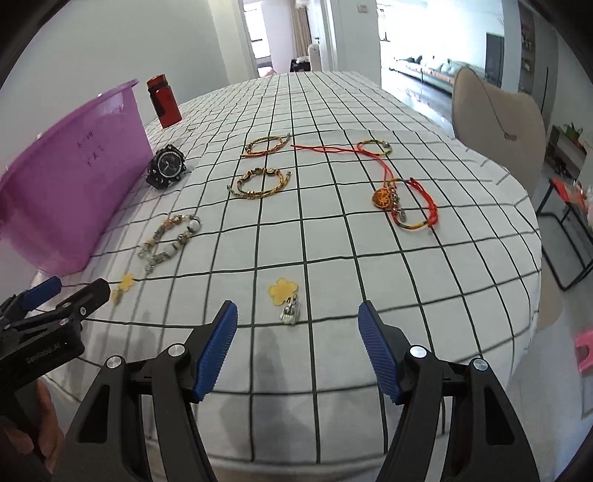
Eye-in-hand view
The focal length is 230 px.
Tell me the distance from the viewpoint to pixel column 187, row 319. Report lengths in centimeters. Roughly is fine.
16

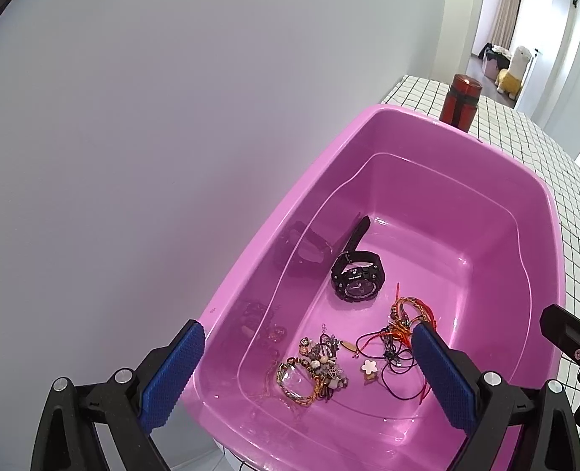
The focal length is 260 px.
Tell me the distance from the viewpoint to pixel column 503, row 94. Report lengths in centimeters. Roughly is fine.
233

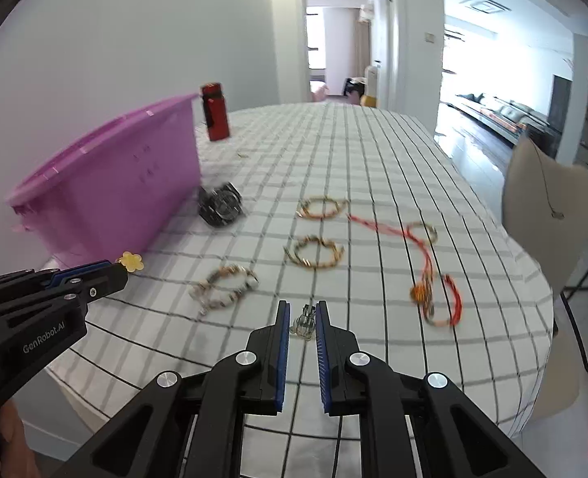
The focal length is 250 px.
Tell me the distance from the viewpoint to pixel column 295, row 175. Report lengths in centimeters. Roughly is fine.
48

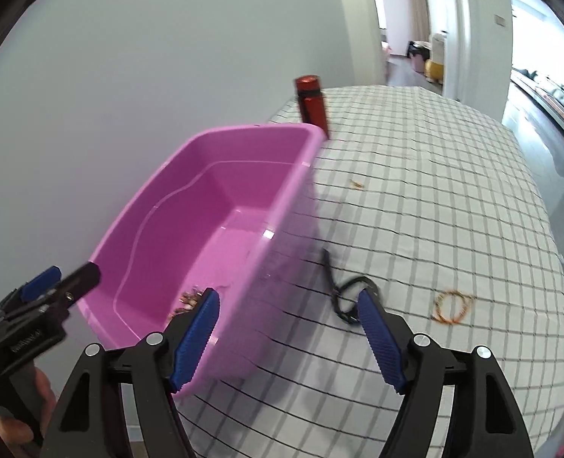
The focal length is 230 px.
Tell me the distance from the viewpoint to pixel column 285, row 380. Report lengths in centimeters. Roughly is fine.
27

